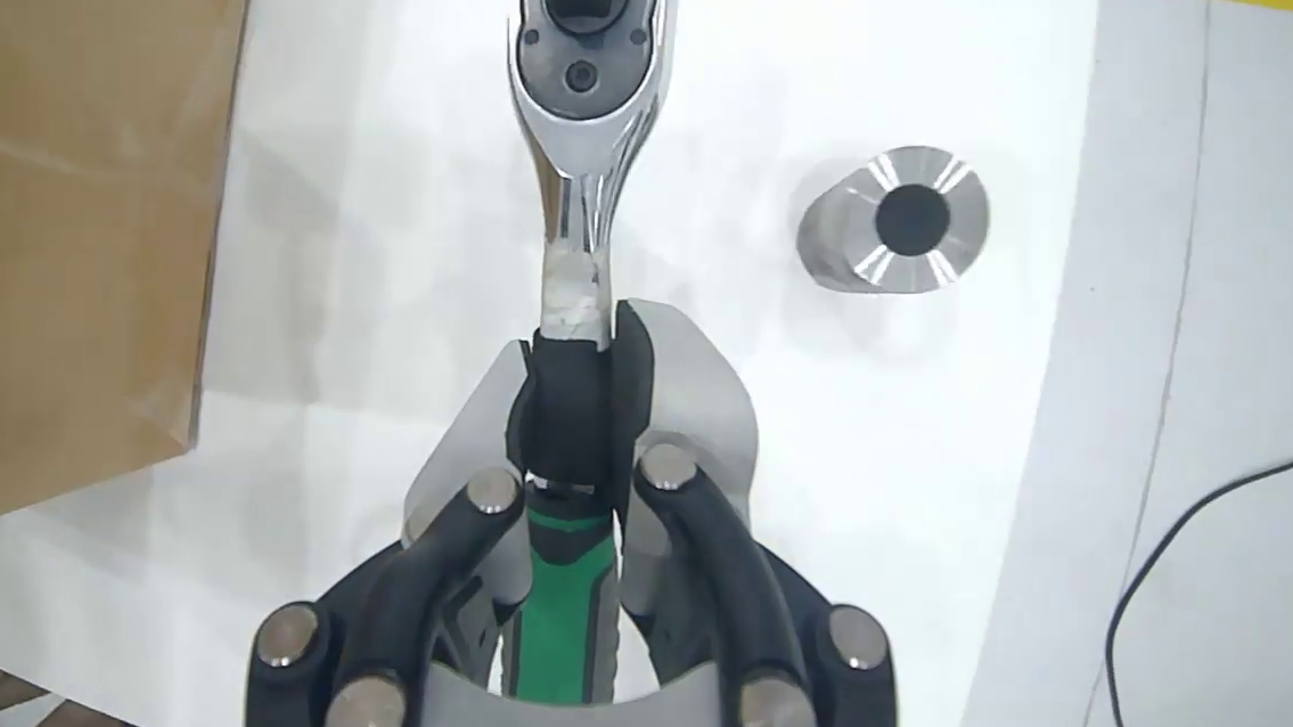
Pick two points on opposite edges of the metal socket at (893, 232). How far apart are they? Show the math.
Physical size ~ 3.9 cm
Endpoints: (893, 149), (893, 293)
Size in pixels = 293 - 149 = 144 px
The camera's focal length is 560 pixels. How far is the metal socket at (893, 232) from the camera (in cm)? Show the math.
Depth = focal length * physical size / size in pixels = 560 * 3.9 / 144 = 15.2 cm
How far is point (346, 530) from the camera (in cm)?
24.0
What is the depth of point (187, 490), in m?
0.252
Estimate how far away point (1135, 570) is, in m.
0.684
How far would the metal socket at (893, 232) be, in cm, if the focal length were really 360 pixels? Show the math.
Depth = focal length * physical size / size in pixels = 360 * 3.9 / 144 = 9.8 cm
